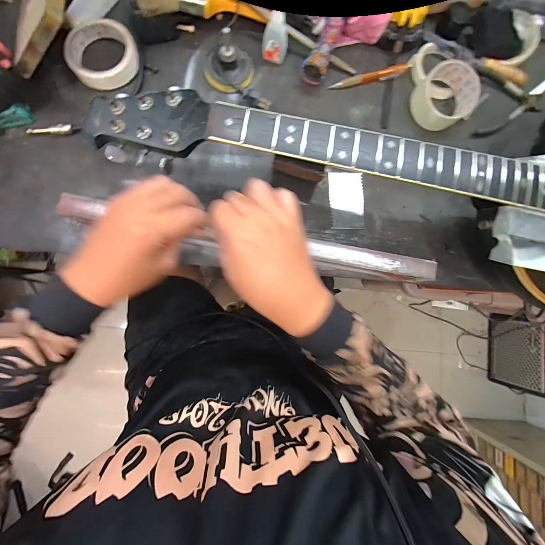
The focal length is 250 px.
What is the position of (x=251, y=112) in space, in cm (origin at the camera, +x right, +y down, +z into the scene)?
(-2.2, -17.4, 27.1)

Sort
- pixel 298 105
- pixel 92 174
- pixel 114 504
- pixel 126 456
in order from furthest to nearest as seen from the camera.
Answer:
pixel 298 105 > pixel 92 174 > pixel 126 456 > pixel 114 504

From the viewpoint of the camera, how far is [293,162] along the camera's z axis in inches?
11.09

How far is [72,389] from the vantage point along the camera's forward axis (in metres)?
1.06

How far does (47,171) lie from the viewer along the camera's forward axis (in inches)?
13.69

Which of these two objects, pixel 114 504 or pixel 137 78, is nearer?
pixel 114 504

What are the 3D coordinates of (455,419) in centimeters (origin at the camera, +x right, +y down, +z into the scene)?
(21.7, 17.4, 29.4)

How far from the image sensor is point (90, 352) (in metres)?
1.14

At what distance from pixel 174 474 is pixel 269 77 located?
0.52 metres

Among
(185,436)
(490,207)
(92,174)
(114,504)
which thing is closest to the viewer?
(114,504)

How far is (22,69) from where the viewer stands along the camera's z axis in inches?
11.90

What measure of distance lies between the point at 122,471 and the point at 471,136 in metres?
0.64

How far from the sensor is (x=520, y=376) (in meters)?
1.04

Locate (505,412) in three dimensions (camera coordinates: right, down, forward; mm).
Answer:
(1084, 653, 1157)

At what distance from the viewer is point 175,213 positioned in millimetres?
251

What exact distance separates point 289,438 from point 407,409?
0.15 metres

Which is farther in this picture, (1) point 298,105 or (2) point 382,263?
(1) point 298,105

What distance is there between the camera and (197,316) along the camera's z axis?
518 mm

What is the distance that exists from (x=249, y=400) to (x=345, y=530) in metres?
0.14

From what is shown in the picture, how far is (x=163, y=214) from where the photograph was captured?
243 mm

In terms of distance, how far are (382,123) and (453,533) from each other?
18.95 inches

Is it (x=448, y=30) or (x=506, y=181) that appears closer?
(x=506, y=181)

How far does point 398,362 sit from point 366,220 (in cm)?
20.8
